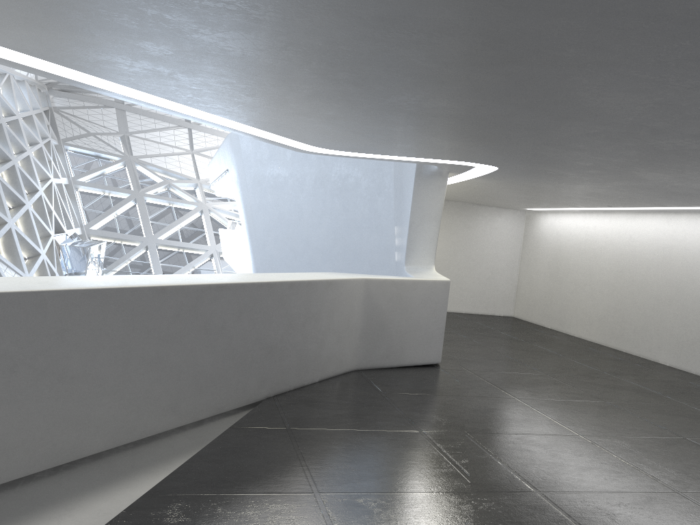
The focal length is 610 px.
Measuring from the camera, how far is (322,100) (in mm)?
6433

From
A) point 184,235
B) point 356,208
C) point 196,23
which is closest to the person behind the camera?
point 196,23

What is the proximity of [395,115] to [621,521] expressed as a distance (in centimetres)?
479

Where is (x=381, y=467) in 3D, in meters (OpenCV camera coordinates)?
(0.33, 2.19, 6.50)

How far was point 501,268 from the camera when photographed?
2175cm

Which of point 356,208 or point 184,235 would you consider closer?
point 356,208

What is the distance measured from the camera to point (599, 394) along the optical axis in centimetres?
1111

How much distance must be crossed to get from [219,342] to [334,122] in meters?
3.09

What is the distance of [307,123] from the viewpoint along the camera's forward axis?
774cm

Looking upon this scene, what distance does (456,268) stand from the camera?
2126 cm

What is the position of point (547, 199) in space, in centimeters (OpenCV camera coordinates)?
(524, -167, 1605)

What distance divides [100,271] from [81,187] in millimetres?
9159

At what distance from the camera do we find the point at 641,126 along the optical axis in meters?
6.39

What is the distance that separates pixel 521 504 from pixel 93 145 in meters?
49.8

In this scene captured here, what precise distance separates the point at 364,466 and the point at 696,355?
36.7ft

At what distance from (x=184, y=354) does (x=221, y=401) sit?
3.39 feet

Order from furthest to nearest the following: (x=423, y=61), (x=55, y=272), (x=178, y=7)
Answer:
(x=55, y=272) > (x=423, y=61) > (x=178, y=7)

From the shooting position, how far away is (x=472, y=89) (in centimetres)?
558

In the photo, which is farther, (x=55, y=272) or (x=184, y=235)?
(x=184, y=235)

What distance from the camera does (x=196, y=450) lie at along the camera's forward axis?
21.9ft

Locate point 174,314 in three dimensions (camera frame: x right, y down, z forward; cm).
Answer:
(-196, 58, 679)

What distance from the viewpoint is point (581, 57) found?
4.45 meters

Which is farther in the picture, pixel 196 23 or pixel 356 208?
pixel 356 208
